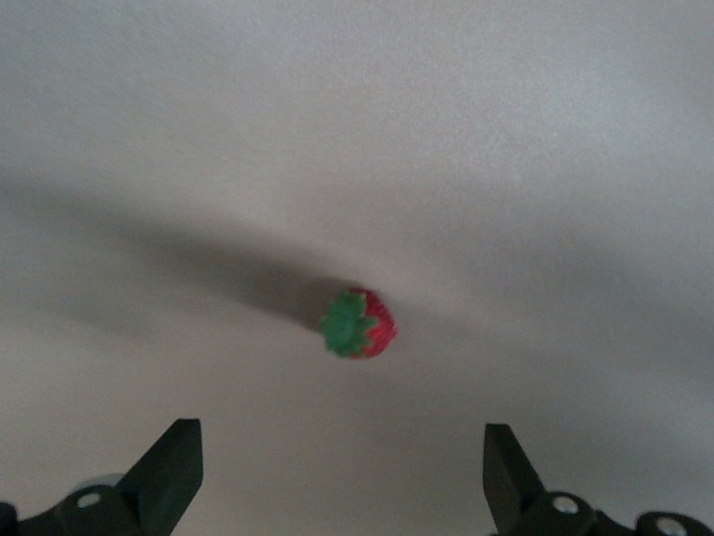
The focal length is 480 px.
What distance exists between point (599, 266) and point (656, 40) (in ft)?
0.329

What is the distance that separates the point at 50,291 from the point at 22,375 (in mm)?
46

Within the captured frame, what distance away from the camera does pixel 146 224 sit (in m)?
0.207

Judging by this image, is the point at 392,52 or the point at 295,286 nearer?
the point at 392,52

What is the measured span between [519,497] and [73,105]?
0.205 meters

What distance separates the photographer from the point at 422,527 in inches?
10.83

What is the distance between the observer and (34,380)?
0.746 ft

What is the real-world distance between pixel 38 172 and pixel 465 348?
0.203 metres

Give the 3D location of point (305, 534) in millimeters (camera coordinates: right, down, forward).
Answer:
(-29, 150, 270)

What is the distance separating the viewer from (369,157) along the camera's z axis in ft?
0.665

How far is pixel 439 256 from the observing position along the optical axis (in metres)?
0.220

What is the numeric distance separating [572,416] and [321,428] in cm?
13.7

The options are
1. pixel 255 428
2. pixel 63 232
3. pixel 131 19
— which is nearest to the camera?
pixel 131 19

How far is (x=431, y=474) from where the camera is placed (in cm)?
26.2

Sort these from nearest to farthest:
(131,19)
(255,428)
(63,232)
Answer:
(131,19)
(63,232)
(255,428)

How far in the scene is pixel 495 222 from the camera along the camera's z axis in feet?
0.709

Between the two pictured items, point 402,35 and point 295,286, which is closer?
point 402,35

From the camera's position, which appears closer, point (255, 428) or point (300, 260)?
point (300, 260)

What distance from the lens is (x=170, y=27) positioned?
182 millimetres

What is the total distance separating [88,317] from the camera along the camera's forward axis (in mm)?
219

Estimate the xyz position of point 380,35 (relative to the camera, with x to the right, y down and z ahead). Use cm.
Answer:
(0.9, -9.1, 18.7)

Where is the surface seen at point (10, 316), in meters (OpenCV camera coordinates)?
(-0.153, 0.021, 0.216)

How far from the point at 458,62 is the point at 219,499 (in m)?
0.246
